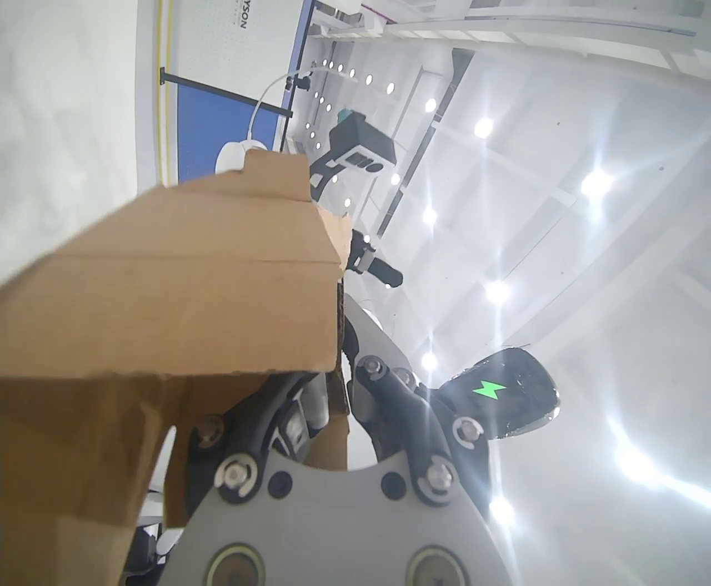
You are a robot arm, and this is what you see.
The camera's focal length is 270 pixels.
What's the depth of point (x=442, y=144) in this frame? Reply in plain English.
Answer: I'd say 5.28 m.
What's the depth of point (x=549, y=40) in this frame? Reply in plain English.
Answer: I'd say 3.35 m.
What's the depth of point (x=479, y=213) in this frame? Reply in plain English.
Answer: I'd say 4.77 m.
